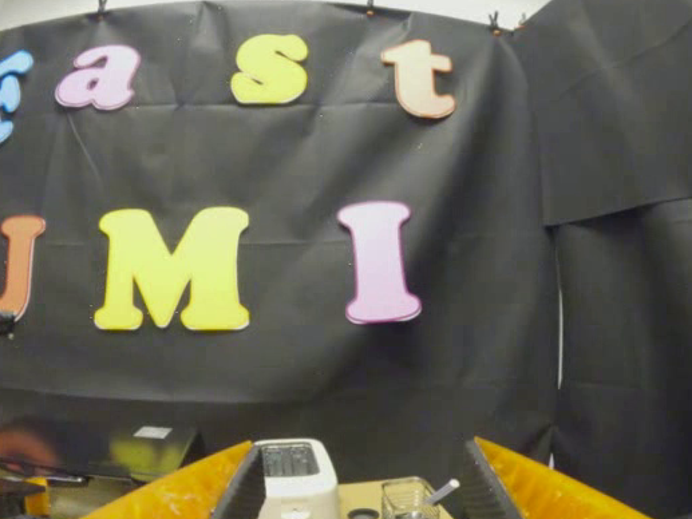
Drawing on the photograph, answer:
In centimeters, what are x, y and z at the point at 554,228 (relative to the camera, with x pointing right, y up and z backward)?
(53.3, 9.7, -100.7)

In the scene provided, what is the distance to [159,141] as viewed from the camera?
92.9 cm

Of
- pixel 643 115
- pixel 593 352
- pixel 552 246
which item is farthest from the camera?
pixel 552 246

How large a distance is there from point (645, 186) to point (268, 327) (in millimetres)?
865

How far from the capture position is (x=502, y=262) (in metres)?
1.00

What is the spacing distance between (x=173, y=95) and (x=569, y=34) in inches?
40.96

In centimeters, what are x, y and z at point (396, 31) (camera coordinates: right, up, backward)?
(14.6, 76.1, -109.1)

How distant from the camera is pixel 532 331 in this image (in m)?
0.97

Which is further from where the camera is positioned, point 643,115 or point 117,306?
point 117,306

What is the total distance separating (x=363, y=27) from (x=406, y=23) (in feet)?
0.45

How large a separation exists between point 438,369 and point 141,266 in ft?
2.39

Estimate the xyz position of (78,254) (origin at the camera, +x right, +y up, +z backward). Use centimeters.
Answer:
(-61.3, 2.0, -84.8)

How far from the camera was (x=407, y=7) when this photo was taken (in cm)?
110.8

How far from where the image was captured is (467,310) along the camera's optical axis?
0.98 meters

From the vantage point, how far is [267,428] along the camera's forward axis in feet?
2.83

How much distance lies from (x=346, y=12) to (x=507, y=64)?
1.655 ft

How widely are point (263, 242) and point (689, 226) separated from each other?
0.88 meters

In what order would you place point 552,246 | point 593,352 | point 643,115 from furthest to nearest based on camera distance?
point 552,246 > point 593,352 > point 643,115

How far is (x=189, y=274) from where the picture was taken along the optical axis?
35.50 inches

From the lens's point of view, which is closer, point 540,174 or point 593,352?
point 593,352

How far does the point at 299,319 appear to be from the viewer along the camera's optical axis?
91.9 cm

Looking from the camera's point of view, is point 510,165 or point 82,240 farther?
point 510,165

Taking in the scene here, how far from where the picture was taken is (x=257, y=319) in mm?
906
